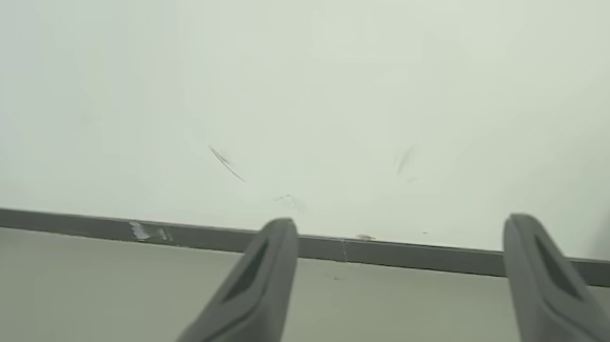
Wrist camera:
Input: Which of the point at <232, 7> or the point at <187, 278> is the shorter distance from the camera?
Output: point at <232, 7>
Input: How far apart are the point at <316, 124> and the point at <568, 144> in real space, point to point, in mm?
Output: 292
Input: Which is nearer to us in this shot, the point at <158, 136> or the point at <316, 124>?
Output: point at <316, 124>
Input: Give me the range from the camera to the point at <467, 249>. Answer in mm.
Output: 672
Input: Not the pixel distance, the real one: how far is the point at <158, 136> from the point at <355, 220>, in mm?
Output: 293
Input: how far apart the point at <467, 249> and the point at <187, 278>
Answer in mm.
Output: 431
